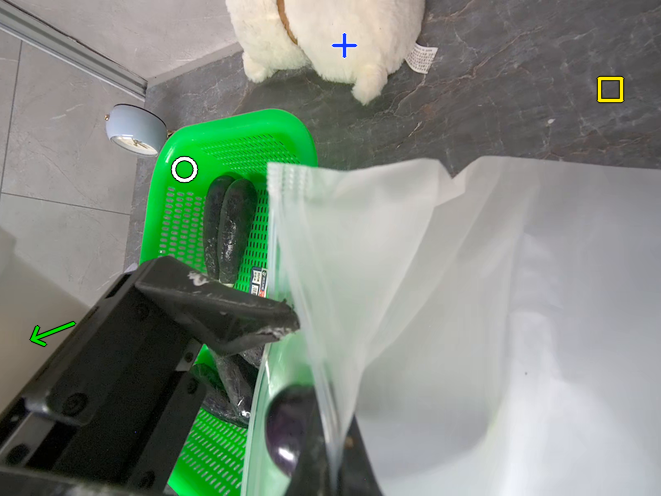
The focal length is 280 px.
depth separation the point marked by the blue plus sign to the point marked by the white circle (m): 0.13
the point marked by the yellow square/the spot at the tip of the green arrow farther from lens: point marked by the yellow square
